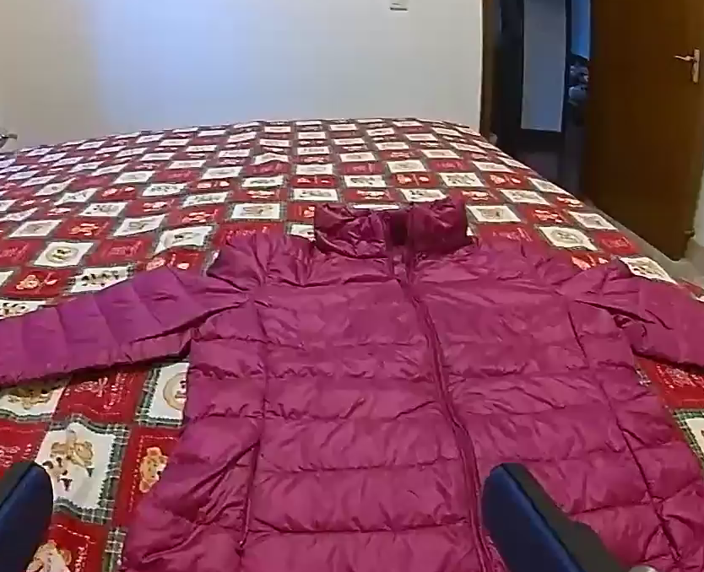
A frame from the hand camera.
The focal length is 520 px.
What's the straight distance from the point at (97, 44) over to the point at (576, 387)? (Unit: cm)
253.6 cm

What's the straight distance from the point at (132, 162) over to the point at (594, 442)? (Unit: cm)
117.7 cm

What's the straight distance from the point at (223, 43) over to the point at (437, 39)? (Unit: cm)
106.6 cm

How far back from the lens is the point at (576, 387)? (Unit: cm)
42.6 cm

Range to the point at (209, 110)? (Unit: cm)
238.8 cm

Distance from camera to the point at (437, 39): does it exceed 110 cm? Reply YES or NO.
YES

